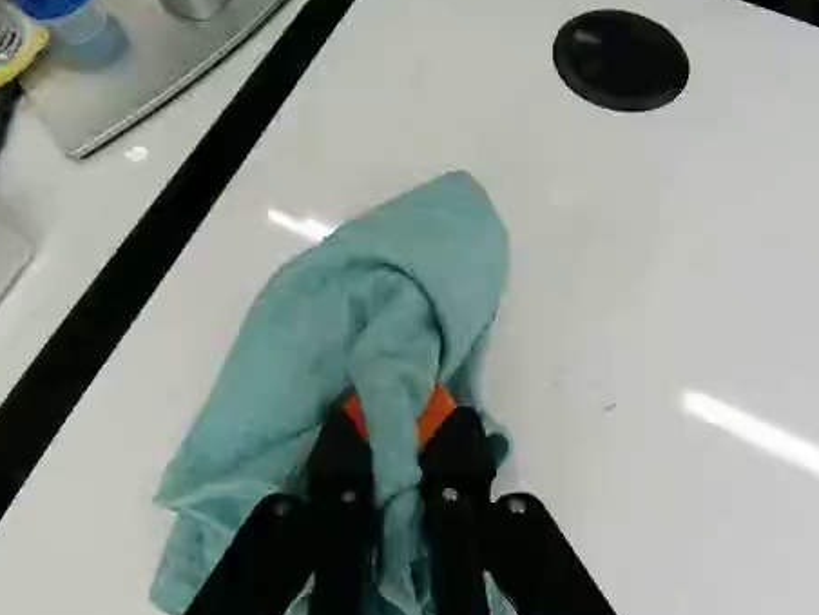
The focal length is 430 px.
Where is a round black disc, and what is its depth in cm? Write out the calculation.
Position in the image: (615, 57)
Opposite edges: (553, 61), (687, 61)
Apparent size = 687 - 553 = 134 px
Actual size ≈ 8.9 cm
Depth = focal length × actual size / apparent size = 430 × 8.9 / 134 = 28.6 cm
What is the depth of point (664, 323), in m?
0.23
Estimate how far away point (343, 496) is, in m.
0.12
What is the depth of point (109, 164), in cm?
32.4
